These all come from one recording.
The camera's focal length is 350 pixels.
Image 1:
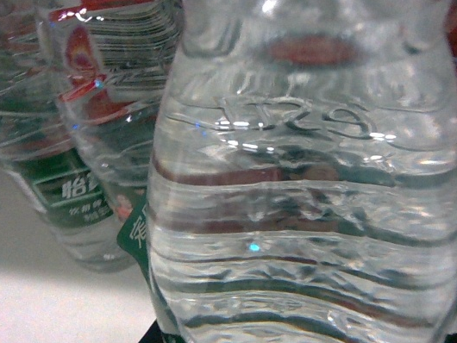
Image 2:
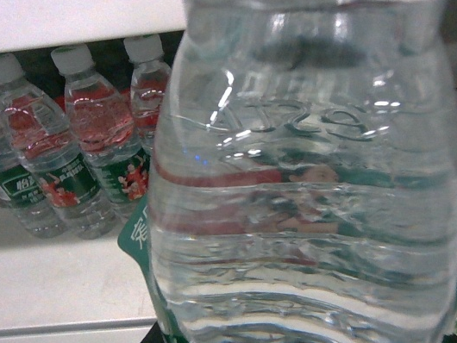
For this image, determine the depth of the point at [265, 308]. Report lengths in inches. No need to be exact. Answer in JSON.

{"value_in": 3}

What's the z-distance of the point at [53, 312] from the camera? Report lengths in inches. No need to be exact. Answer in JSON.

{"value_in": 15}

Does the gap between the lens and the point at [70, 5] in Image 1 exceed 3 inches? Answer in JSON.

{"value": true}

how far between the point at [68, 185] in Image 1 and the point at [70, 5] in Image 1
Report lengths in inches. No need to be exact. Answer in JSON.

{"value_in": 4}

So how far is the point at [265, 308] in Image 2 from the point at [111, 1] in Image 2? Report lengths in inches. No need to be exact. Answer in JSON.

{"value_in": 6}

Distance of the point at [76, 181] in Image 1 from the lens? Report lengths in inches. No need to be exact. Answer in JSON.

{"value_in": 7}

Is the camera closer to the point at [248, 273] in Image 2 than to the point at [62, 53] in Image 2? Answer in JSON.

{"value": true}

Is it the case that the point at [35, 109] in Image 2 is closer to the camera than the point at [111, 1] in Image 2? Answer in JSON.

{"value": false}

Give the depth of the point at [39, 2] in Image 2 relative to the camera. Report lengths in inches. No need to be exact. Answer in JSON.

{"value_in": 6}

